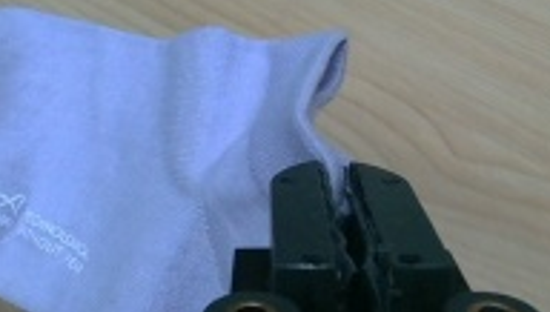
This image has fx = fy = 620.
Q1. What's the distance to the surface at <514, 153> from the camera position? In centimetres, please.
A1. Looks like 24 centimetres.

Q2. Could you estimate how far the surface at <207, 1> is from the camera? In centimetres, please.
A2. The surface at <207, 1> sits about 31 centimetres away.

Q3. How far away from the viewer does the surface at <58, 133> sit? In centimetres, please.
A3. 18 centimetres.

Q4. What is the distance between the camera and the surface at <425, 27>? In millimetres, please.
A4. About 283 millimetres.

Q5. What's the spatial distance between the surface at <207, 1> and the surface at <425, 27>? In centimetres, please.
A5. I'd say 11 centimetres.

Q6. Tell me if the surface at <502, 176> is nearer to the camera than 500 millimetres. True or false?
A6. True

